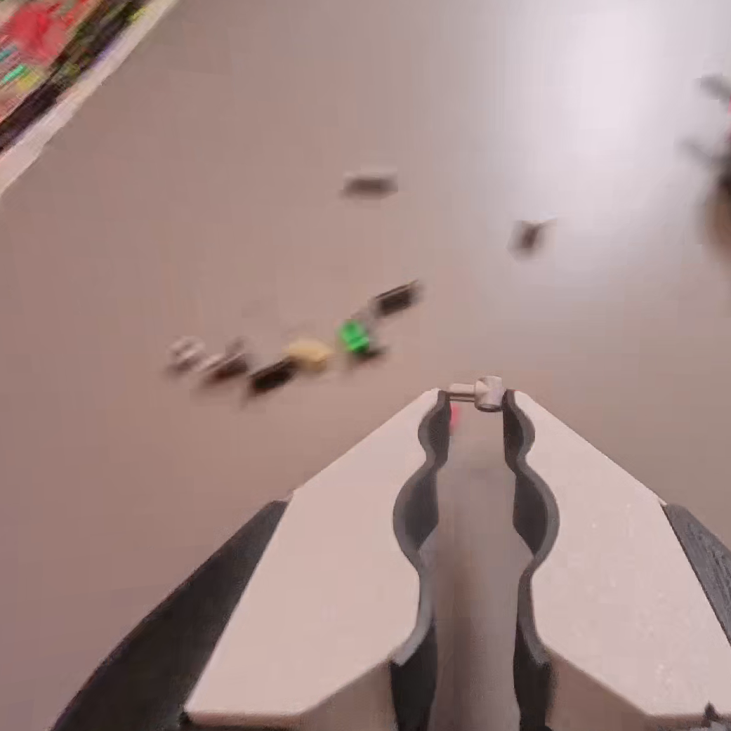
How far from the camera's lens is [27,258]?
0.230 m

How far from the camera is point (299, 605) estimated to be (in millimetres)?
76

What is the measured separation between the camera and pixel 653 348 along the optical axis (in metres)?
0.178

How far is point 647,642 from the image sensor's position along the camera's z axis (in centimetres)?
6.2

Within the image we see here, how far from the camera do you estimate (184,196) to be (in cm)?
23.3

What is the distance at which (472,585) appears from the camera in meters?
0.154

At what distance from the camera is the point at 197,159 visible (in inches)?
9.46

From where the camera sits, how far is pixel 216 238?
0.223 metres

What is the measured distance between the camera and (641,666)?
0.059 meters
